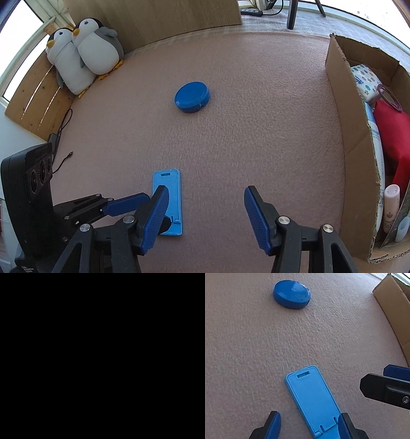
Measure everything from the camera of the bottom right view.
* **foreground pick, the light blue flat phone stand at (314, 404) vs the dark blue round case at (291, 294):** The light blue flat phone stand.
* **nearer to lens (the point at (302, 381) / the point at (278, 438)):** The point at (278, 438).
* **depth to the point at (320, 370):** 16.2 cm.
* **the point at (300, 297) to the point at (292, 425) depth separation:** 6.3 cm.
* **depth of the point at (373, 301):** 29.5 cm.
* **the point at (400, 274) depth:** 61.1 cm.
